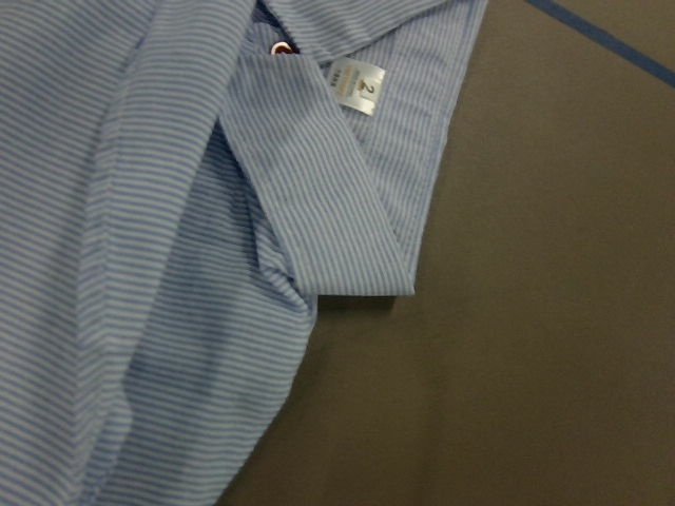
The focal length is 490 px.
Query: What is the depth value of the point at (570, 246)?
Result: Approximately 0.234 meters.
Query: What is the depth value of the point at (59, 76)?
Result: Approximately 0.165 meters.
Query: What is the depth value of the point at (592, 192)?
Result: Approximately 0.245 meters.
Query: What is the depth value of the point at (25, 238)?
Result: Approximately 0.155 meters.
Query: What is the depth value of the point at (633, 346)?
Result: Approximately 0.232 meters.
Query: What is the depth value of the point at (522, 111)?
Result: Approximately 0.243 meters.
